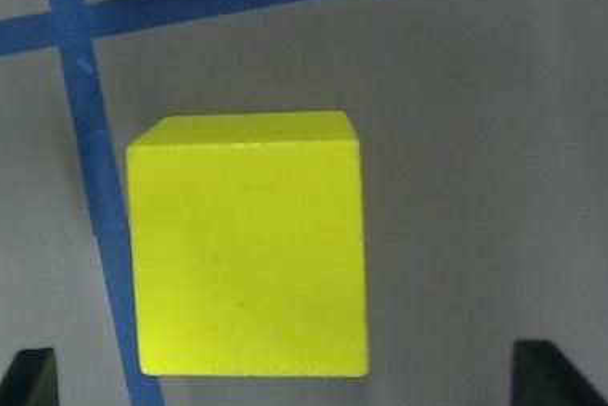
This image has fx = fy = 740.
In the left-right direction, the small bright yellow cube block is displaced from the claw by 8mm left.
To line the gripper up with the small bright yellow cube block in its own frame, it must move 35mm up.
